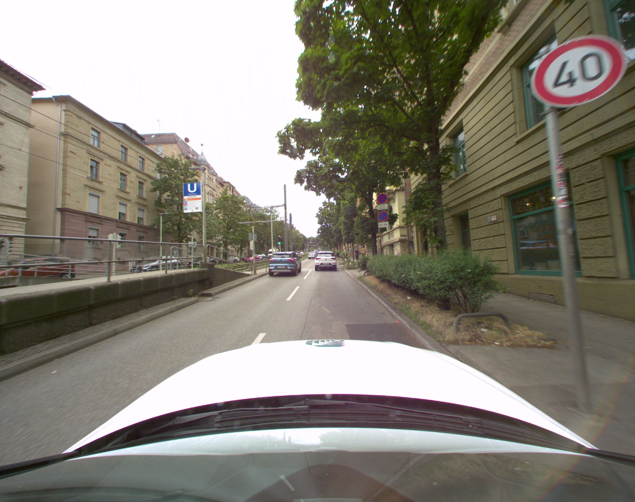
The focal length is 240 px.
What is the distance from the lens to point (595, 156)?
4599 mm

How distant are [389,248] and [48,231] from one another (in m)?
30.1

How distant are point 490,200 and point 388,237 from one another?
1263 centimetres

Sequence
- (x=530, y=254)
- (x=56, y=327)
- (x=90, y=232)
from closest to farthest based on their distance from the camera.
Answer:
(x=56, y=327) < (x=530, y=254) < (x=90, y=232)

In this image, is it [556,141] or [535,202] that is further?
[535,202]

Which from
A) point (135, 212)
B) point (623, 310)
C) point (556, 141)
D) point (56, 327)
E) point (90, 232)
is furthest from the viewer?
point (135, 212)

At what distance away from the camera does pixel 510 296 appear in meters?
6.41

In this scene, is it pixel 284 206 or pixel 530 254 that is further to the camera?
pixel 284 206

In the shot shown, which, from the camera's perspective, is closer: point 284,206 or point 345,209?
point 345,209

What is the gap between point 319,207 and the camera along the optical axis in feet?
145

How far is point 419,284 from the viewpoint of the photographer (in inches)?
178

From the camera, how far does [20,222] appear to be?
1820 centimetres

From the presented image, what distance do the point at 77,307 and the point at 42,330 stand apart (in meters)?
0.53

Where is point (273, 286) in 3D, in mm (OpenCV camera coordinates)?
(-2125, 1616, 10474)

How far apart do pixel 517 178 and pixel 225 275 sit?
10.9 metres

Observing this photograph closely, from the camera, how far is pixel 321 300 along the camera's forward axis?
7.33 meters

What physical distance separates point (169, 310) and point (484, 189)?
9895mm

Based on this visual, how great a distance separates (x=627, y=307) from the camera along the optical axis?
4.17 m

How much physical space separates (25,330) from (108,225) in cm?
2900

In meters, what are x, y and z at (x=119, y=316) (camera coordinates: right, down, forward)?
(-4.31, 1.39, 5.05)

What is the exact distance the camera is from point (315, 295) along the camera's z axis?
27.3 ft

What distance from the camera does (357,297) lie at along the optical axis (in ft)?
25.7

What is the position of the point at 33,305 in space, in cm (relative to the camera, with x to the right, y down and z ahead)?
(-432, 82, 356)
